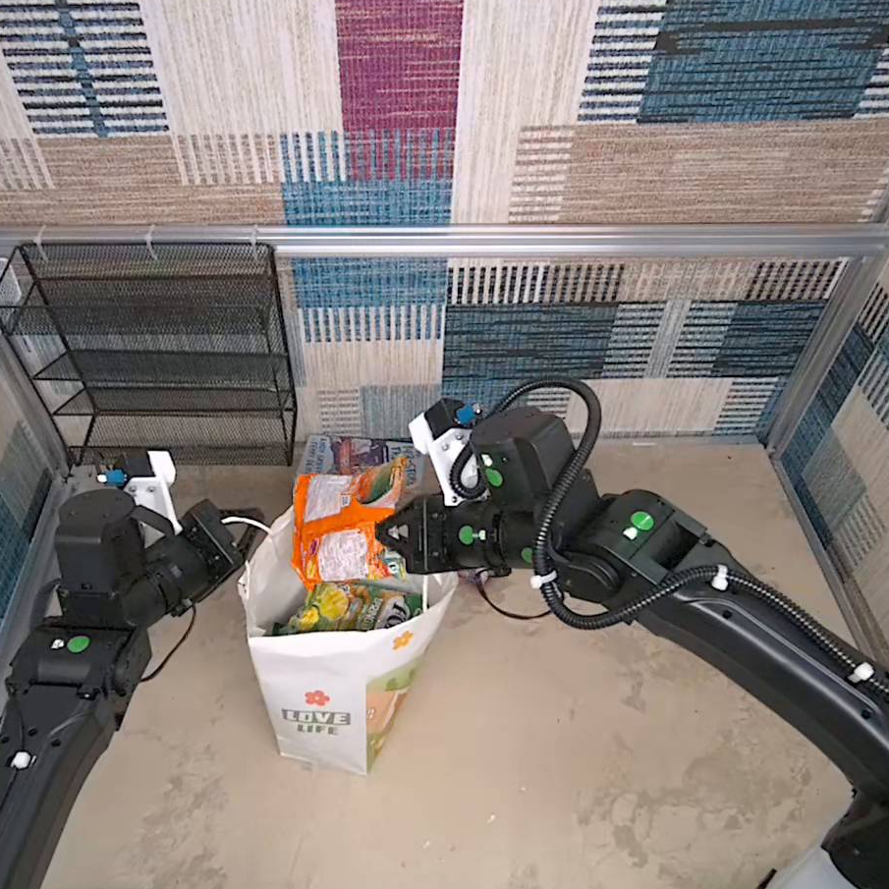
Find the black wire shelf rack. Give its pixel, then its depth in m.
(108, 323), 1.072 m
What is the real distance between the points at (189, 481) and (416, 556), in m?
0.684
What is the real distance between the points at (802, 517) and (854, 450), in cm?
15.4
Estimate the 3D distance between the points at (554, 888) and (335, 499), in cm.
48.5
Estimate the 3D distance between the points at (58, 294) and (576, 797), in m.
0.950
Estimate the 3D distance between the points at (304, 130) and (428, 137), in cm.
14.8
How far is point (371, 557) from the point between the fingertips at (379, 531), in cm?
2.6
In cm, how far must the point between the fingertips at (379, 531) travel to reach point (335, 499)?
6.6
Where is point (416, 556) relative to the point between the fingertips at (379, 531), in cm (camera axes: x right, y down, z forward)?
3.2, 1.9, -9.7
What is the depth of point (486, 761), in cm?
90.0
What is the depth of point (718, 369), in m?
1.188
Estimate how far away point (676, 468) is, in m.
1.224
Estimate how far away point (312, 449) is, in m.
1.202
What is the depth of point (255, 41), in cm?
79.8
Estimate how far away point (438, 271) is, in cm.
104.7
